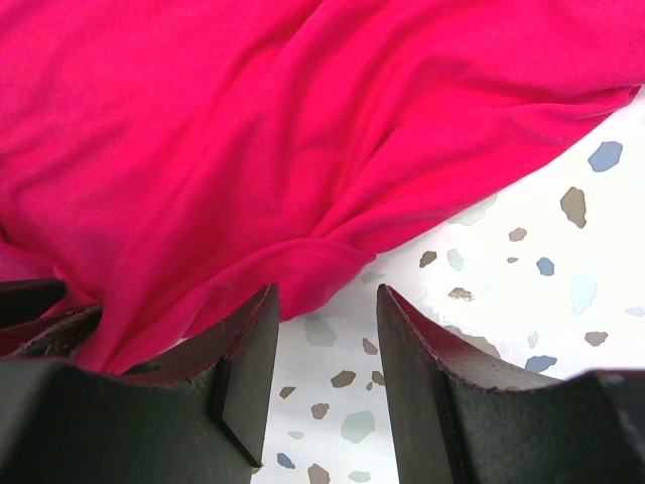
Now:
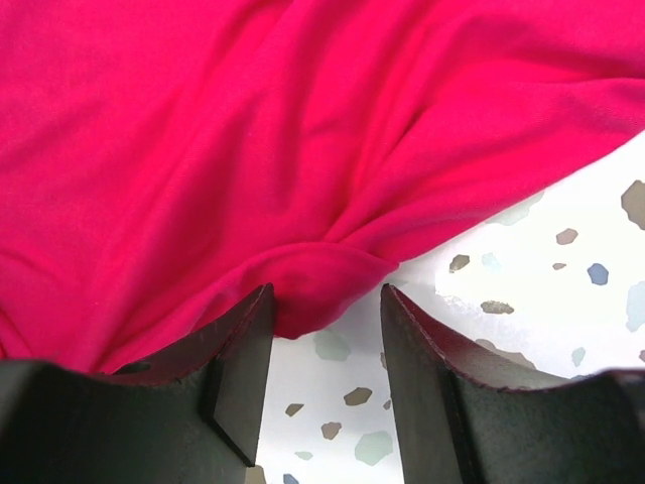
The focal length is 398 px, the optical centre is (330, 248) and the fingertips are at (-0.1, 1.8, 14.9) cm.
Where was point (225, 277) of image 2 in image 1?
[227, 270]
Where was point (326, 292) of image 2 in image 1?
[314, 281]
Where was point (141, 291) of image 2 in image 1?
[158, 282]
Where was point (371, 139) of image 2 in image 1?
[351, 153]
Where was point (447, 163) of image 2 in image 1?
[413, 172]
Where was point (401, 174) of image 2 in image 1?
[375, 181]
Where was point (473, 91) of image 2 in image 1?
[432, 114]
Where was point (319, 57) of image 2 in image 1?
[308, 87]
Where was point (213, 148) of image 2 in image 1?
[220, 161]
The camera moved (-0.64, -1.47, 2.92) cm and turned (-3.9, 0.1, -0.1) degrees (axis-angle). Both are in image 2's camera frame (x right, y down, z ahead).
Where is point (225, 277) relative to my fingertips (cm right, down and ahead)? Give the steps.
Same point in image 1: (227, 270)
Lens distortion: small
Without the rotation = (227, 270) rotated by (3.9, -0.1, 0.1) degrees = (226, 243)
Disparity in y = 243 − 277 = -34 px
Pixels from centre = 243 − 248 = -5 px
Depth = (focal length × move down − pixels from centre × move ahead) ÷ disparity = (398 × (-1.47) − (-5) × 2.92) ÷ (-34) = (-585.06 − (-14.6)) ÷ (-34) = -570.46 ÷ (-34) = 16.8 cm
Right of the camera = (x − centre x) × depth ÷ focal length = (225 − 330) × 16.8 ÷ 398 = -4.4 cm
Down from the camera = (y − centre y) × depth ÷ focal length = (277 − 248) × 16.8 ÷ 398 = 1.2 cm
Offset = (right, down, depth) − fingertips = (-4.4, 1.2, 16.8) − (-0.1, 1.8, 14.9) = (-4.3, -0.6, 1.9) cm
Is that point where the fingertips would close? no
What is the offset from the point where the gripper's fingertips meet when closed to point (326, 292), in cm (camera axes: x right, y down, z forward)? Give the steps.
Same point in image 1: (314, 281)
Lens distortion: small
Without the rotation = (314, 281) rotated by (3.9, -0.1, 0.1) degrees = (313, 254)
Disparity in y = 254 − 292 = -38 px
Pixels from centre = 254 − 248 = 6 px
Depth = (focal length × move down − pixels from centre × move ahead) ÷ disparity = (398 × (-1.47) − 6 × 2.92) ÷ (-38) = (-585.06 − 17.52) ÷ (-38) = -602.58 ÷ (-38) = 15.9 cm
Right of the camera = (x − centre x) × depth ÷ focal length = (326 − 330) × 15.9 ÷ 398 = -0.2 cm
Down from the camera = (y − centre y) × depth ÷ focal length = (292 − 248) × 15.9 ÷ 398 = 1.8 cm
Offset = (right, down, depth) − fingertips = (-0.2, 1.8, 15.9) − (-0.1, 1.8, 14.9) = (-0.1, 0.0, 1.0) cm
Is that point where the fingertips would close? maybe
